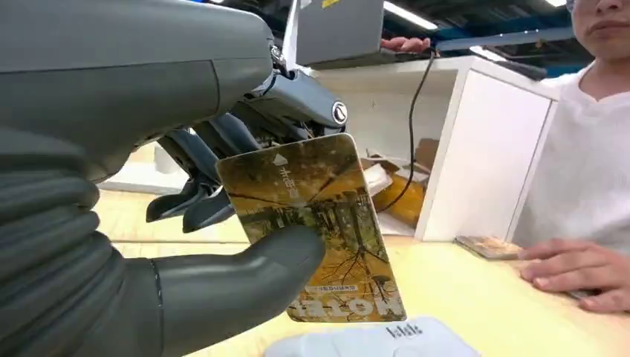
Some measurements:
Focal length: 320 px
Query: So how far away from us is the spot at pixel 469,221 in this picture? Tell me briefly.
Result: 0.471 meters, roughly.
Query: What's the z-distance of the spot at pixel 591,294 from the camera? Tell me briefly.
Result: I'd say 0.366 meters.
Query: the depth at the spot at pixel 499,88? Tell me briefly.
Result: 0.427 meters or so.
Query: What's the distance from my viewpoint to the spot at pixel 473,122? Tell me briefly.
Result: I'd say 0.425 meters.
